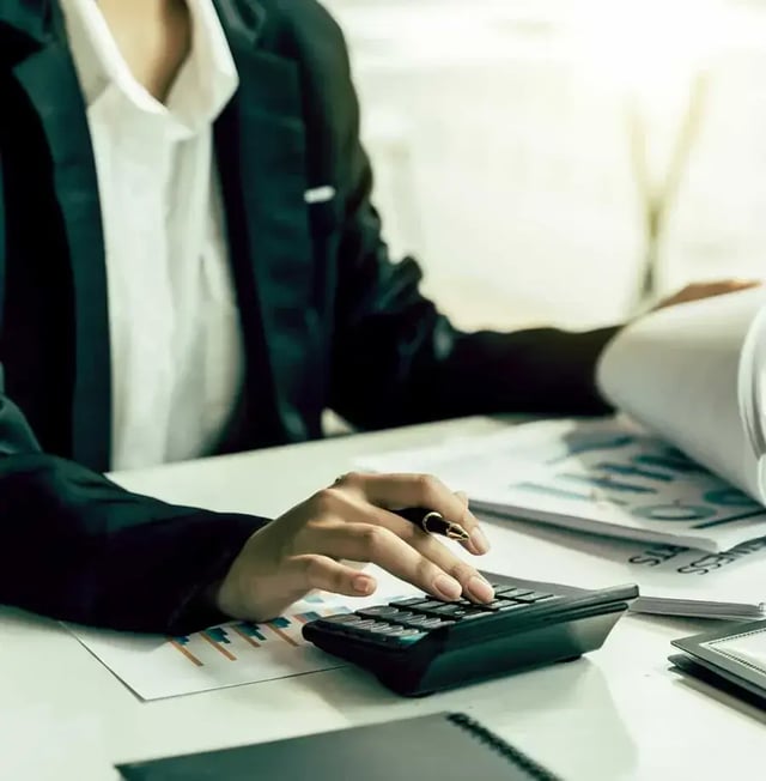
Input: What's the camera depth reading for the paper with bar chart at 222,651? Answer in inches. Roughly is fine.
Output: roughly 41 in
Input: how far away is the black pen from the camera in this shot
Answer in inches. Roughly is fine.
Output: roughly 41 in
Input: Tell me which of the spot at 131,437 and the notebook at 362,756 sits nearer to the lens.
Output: the notebook at 362,756
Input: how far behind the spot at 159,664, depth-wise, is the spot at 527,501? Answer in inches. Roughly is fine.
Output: roughly 8 in
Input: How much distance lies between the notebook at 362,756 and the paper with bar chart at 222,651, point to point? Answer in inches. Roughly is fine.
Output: roughly 6 in
